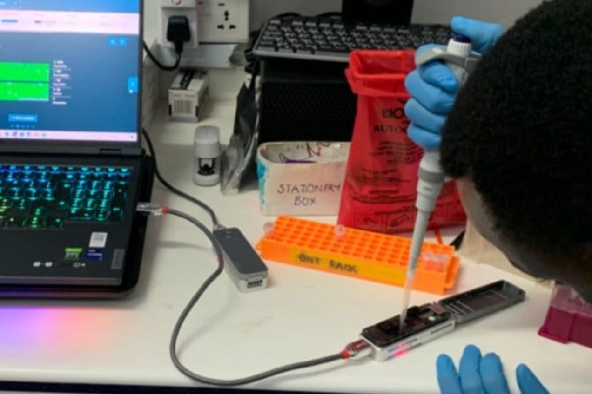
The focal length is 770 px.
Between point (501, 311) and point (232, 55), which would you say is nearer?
point (501, 311)

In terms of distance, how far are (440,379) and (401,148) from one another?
30 cm

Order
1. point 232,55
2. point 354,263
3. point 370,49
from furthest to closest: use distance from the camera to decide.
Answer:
point 232,55 > point 370,49 > point 354,263

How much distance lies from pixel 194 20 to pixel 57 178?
43 centimetres

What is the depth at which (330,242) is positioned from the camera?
0.88 m

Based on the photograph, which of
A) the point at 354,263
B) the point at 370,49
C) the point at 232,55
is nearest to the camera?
the point at 354,263

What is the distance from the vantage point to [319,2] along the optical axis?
1272mm

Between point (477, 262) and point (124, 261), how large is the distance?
0.40m

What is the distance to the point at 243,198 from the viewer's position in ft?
3.29

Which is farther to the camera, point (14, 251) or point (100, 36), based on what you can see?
point (100, 36)

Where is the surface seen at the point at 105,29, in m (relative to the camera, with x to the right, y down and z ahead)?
(-0.23, -0.20, 0.94)

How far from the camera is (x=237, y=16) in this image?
124cm

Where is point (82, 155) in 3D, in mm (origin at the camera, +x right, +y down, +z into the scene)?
(-263, -51, 943)

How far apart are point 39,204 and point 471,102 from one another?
0.51m

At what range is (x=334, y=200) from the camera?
0.97 meters

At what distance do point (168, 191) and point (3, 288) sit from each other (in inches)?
11.6

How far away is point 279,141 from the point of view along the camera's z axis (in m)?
1.03

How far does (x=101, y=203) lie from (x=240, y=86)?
19.6 inches

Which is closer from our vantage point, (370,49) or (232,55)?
(370,49)

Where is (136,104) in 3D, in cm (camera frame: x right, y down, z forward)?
(-20, -11, 95)

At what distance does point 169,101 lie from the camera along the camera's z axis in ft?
3.98

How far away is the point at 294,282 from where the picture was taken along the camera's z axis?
0.84 metres

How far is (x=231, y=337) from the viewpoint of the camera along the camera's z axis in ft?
2.43
